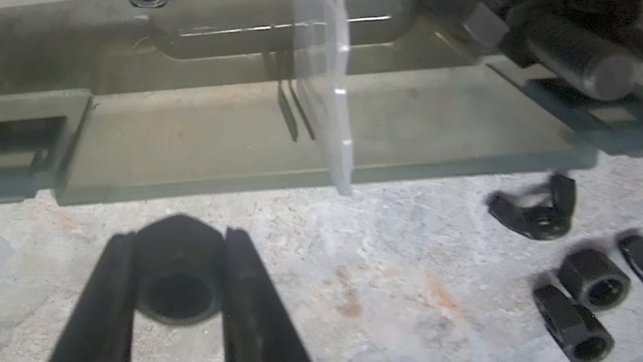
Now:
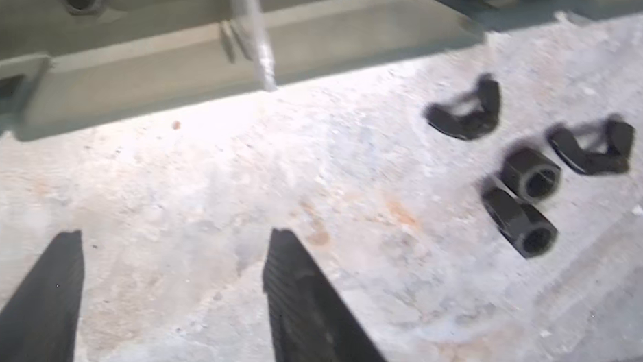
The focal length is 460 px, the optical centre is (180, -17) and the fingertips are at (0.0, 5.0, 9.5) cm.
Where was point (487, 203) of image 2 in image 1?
[538, 299]
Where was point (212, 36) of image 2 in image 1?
[269, 96]
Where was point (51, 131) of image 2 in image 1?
[90, 195]
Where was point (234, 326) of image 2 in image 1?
out of view
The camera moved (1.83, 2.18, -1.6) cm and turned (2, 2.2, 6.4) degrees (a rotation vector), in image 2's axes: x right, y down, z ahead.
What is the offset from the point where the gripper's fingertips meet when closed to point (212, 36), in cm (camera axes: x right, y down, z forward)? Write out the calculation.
In image 1: (269, 96)
Lens distortion: small
Without the rotation = (269, 96) rotated by (-2, -2.2, -6.4) degrees = (264, 103)
Parallax in y = 103 - 36 = 67 px
Pixels from centre = 103 - (-17) = 120 px
Depth = (focal length * move down - pixels from centre * move ahead) / parallax = (460 * 2.18 - 120 * (-1.6)) / 67 = (1002.8 - (-192)) / 67 = 1194.8 / 67 = 17.8 cm
Right of the camera ~ 1.3 cm
Down from the camera ~ 1.9 cm
Offset = (right, down, depth) - fingertips = (1.3, 1.9, 17.8) - (0.0, 5.0, 9.5) = (1.3, -3.1, 8.3) cm
Would closing now pinch that exact spot? no
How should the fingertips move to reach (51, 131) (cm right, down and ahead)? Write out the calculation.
In image 1: (90, 195)
Lens distortion: small
Without the rotation = (90, 195) rotated by (-2, -2.2, -6.4) degrees = (96, 226)
Parallax in y = 226 - 131 = 95 px
Pixels from centre = 226 - (-17) = 243 px
Depth = (focal length * move down - pixels from centre * move ahead) / parallax = (460 * 2.18 - 243 * (-1.6)) / 95 = (1002.8 - (-388.8)) / 95 = 1391.6 / 95 = 14.6 cm
Right of the camera ~ -4.1 cm
Down from the camera ~ 4.4 cm
Offset = (right, down, depth) - fingertips = (-4.1, 4.4, 14.6) - (0.0, 5.0, 9.5) = (-4.1, -0.6, 5.1) cm
Would closing now pinch that exact spot? no
